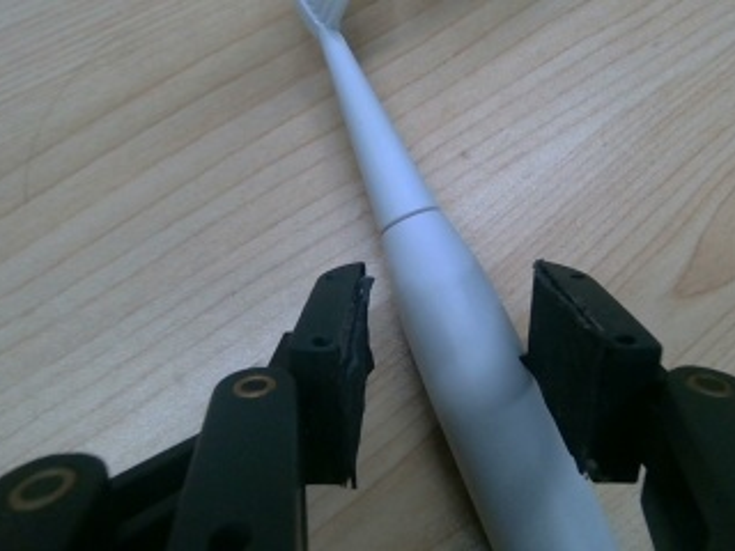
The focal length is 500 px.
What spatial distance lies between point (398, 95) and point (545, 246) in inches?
2.33

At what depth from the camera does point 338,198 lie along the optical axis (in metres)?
0.134

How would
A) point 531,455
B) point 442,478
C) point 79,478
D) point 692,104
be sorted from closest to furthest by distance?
point 79,478
point 531,455
point 442,478
point 692,104

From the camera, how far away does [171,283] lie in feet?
0.424

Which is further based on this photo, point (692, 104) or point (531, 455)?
point (692, 104)

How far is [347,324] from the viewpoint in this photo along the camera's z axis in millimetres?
80

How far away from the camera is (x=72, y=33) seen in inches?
5.74

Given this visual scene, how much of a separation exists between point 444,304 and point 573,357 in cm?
2.5

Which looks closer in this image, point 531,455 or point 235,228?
point 531,455

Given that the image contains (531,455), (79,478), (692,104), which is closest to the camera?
(79,478)

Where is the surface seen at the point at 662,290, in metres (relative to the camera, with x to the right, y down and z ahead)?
(0.078, 0.004, 0.127)

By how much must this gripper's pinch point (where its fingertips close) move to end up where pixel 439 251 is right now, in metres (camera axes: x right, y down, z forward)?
(-0.003, -0.011, -0.016)

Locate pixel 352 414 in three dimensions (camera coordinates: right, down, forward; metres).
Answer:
(-0.002, 0.022, 0.078)

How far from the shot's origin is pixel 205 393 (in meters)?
0.123

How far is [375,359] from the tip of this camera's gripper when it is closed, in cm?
2.4

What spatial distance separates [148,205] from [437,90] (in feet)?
0.280

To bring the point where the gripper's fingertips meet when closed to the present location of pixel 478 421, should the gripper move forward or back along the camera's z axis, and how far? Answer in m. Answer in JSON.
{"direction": "back", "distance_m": 0.023}

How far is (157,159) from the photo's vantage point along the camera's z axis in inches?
5.39

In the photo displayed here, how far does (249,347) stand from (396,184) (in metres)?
0.056

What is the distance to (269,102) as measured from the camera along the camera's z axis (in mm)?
140

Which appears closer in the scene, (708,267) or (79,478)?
(79,478)

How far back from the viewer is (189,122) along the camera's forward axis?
0.457ft

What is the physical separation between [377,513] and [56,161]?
4.86 inches

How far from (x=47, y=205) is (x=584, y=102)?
150 millimetres

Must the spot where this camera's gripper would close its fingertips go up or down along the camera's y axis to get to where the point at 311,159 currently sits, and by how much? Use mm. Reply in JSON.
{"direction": "up", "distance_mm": 38}

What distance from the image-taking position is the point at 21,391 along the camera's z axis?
12.4 centimetres

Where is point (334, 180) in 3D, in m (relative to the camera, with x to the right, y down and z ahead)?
(-0.009, -0.026, 0.135)
